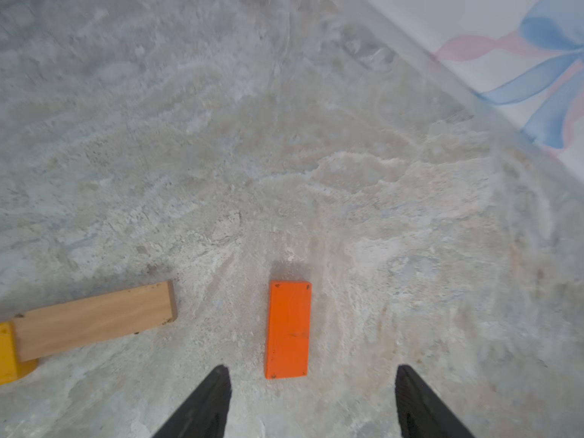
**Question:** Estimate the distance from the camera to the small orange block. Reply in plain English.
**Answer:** Approximately 17 centimetres.

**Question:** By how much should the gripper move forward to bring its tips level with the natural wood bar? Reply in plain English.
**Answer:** 4 centimetres along the approach axis.

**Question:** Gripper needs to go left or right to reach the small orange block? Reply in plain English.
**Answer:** Left for the small orange block.

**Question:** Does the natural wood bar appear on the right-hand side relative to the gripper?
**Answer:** No.

